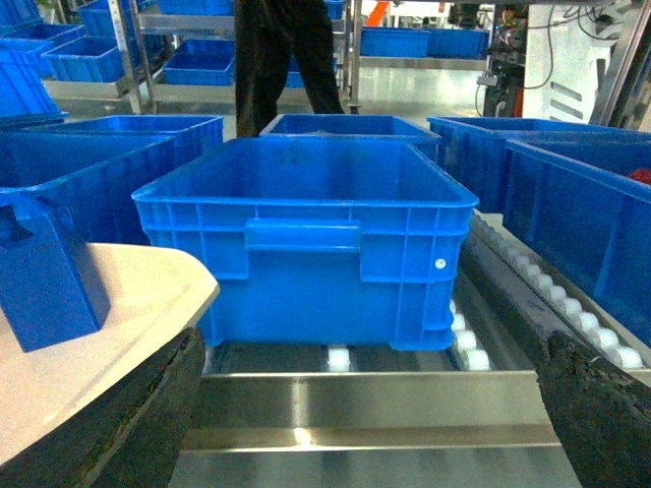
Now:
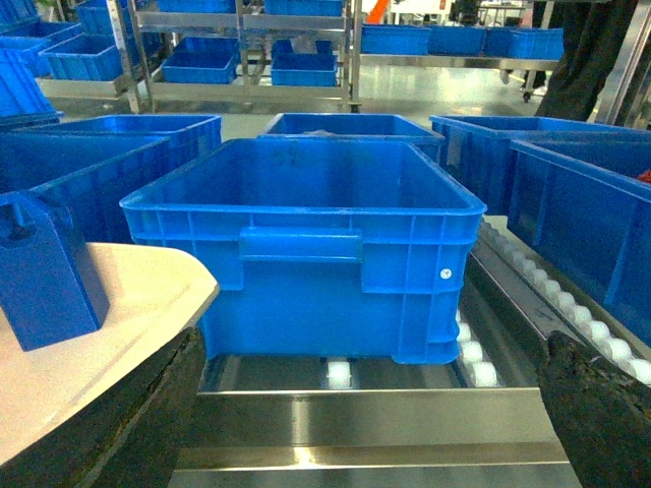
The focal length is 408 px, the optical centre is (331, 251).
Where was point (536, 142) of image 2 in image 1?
[530, 142]
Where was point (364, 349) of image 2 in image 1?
[363, 335]
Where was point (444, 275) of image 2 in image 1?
[438, 264]
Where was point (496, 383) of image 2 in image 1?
[489, 369]
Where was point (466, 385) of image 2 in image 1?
[460, 370]
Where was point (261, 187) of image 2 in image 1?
[263, 185]
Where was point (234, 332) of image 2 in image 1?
[239, 320]
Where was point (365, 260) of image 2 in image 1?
[364, 250]
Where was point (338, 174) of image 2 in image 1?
[337, 172]
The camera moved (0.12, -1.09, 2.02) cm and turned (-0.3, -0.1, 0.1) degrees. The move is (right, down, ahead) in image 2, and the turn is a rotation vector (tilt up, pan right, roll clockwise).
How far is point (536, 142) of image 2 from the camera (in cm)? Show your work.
In image 1: (530, 142)
Lens distortion: small
With the camera's turn undone = (530, 142) rotated by (0.3, 0.1, -0.1) degrees = (531, 139)
Disparity in x = 531 − 536 = -5 px, too small to triangulate
Depth ≈ 75.5 cm
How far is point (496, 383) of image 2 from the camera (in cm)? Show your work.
In image 1: (489, 369)
Lens distortion: small
With the camera's turn undone = (489, 369) rotated by (0.3, 0.1, -0.1) degrees = (490, 366)
Disparity in y = 366 − 383 = -17 px
Pixels from centre = 366 − 251 = 115 px
Depth = (focal length × move down − pixels from centre × move ahead) ÷ disparity = (408 × (-1.09) − 115 × 2.02) ÷ (-17) = (-444.72 − 232.3) ÷ (-17) = -677.02 ÷ (-17) = 39.8 cm
